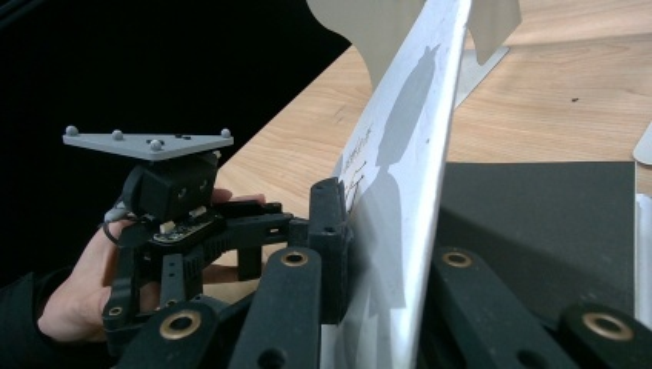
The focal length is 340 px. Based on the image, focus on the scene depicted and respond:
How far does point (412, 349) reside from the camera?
60mm

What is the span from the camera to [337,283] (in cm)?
8.2

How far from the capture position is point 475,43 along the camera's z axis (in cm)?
28.4

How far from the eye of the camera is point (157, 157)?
185mm

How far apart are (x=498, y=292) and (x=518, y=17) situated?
1.082 ft

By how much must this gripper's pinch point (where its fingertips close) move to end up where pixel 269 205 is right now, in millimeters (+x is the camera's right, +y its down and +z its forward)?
(-52, 10, 147)

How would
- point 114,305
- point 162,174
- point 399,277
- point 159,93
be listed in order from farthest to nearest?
point 159,93
point 162,174
point 114,305
point 399,277

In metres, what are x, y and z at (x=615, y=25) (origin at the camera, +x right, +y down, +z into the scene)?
(0.241, -0.132, 0.276)

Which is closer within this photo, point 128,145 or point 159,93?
point 128,145

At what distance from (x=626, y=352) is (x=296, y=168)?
36.3 cm

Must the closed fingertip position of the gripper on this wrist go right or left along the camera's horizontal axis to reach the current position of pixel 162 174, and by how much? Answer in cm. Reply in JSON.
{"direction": "left", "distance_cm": 10.2}

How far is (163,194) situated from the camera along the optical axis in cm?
18.9

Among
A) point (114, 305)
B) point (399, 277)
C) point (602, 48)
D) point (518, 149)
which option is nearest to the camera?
point (399, 277)

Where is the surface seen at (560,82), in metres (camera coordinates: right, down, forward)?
(0.187, -0.081, 0.264)

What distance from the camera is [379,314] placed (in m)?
0.070

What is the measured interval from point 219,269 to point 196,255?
0.068 m

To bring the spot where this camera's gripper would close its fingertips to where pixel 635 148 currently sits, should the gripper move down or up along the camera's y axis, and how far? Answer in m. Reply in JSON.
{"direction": "up", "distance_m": 0.027}

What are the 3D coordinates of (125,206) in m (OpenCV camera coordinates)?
(-0.122, 0.014, 0.203)

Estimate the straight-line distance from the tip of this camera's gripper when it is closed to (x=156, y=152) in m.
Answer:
0.127

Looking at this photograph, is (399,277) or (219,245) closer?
(399,277)

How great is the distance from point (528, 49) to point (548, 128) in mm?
121

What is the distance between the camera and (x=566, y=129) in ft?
0.755

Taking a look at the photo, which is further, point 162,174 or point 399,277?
point 162,174

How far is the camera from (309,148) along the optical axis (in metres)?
0.415

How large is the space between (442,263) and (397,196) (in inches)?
0.78

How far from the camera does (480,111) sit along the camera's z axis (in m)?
0.292
